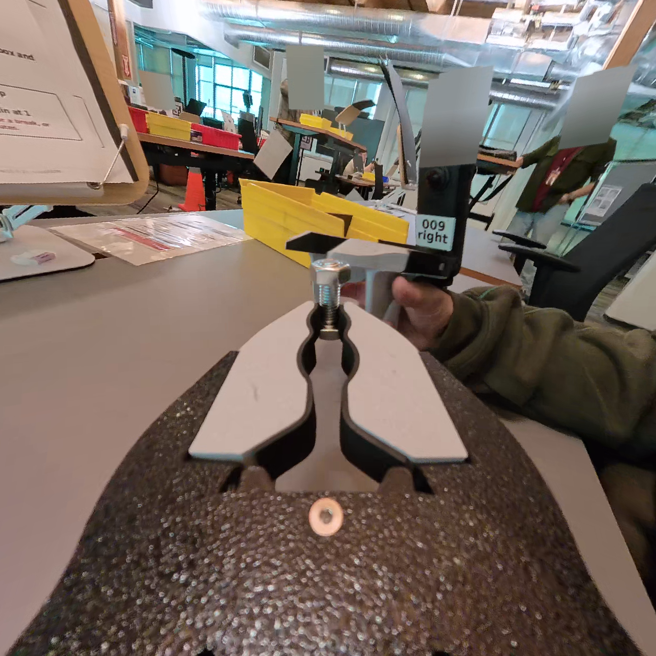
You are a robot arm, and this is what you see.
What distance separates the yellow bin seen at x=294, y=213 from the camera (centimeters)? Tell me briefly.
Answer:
Close to 47.0 cm.
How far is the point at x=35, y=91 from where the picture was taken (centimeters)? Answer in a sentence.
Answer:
I'd say 24.5 cm.
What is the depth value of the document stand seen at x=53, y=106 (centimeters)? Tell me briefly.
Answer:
About 25.5 cm.
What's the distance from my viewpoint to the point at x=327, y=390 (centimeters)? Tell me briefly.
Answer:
About 24.8 cm from the camera.
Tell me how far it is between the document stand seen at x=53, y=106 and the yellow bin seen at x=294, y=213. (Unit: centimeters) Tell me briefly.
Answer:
About 29.2 cm, straight-line.
